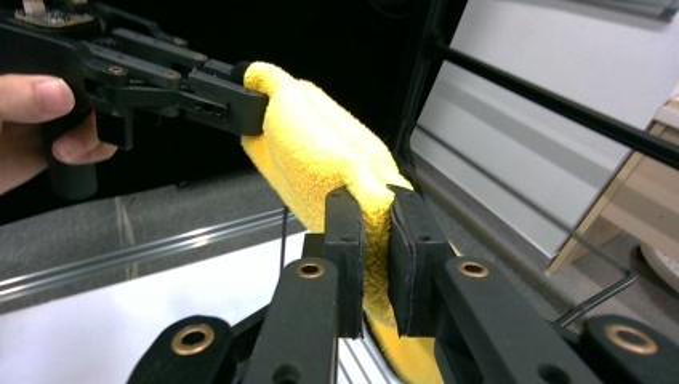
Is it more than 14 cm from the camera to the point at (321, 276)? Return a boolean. False
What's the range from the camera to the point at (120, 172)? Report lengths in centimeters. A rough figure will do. 128 cm.
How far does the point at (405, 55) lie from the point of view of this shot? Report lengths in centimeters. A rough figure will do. 134 cm.
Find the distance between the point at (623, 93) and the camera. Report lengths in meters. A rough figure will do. 1.04 m.
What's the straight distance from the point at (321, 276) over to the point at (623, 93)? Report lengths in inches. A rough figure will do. 53 in.
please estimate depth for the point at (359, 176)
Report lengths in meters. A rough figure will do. 0.10 m.
